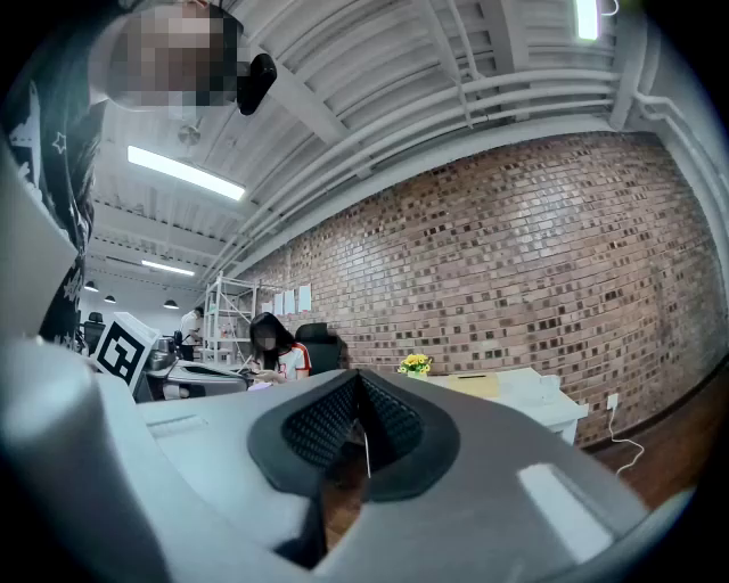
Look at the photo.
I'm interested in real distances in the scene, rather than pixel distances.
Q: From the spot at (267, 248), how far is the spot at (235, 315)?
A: Roughly 1.21 meters in a straight line.
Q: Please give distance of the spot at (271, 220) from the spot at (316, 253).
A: 0.83 meters or so.
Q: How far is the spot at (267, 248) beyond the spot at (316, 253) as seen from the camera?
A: 0.72 meters more distance.
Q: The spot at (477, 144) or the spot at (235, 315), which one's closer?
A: The spot at (477, 144) is in front.
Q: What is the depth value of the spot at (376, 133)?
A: 1.31 meters or so.
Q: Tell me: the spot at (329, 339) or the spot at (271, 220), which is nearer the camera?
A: Pretty sure it's the spot at (329, 339).
